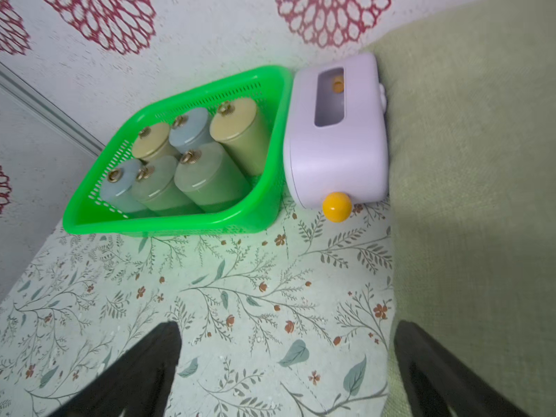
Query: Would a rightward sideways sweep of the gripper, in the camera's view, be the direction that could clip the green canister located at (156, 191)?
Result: No
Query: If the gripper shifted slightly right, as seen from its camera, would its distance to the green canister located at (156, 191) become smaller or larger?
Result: Larger
